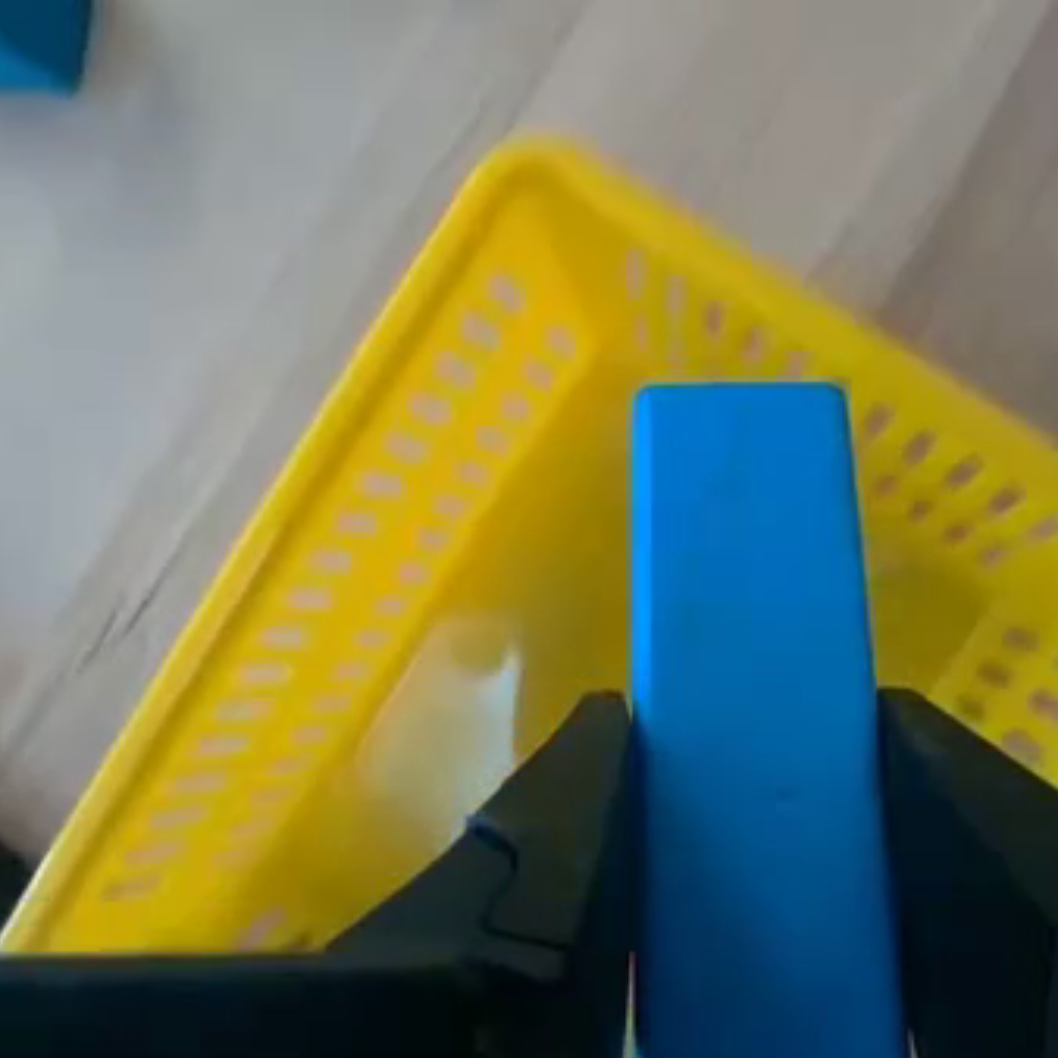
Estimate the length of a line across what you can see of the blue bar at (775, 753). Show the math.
Real size ≈ 2.2 cm
Opposite edges: (637, 755), (878, 753)
Apparent size = √((878 - 637)² + (755 - 753)²) = 241 px
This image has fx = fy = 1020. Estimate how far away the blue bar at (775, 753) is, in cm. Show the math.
Distance from the camera = focal length · real size / apparent size = 1020 · 2.2 / 241 = 9.3 cm
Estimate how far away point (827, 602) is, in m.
0.099
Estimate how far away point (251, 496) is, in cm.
20.3
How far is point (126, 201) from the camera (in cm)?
20.5
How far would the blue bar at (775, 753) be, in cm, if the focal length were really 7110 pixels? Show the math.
Distance from the camera = focal length · real size / apparent size = 7110 · 2.2 / 241 = 64.9 cm
